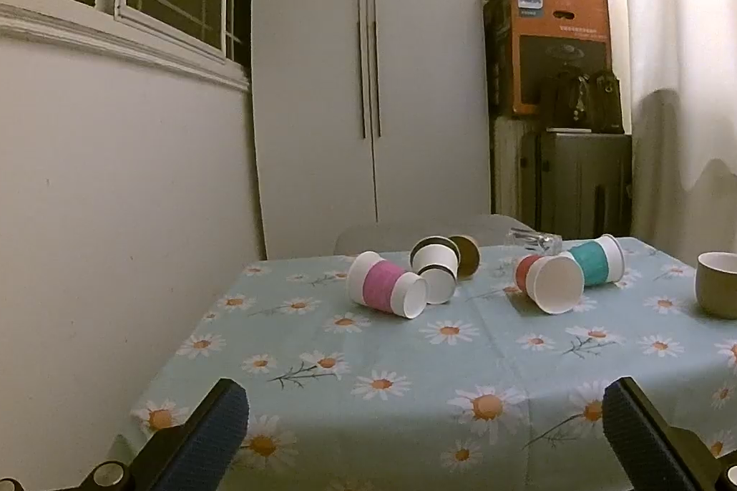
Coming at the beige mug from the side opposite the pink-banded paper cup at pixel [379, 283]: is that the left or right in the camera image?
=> right
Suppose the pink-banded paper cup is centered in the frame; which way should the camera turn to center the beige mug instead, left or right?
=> right
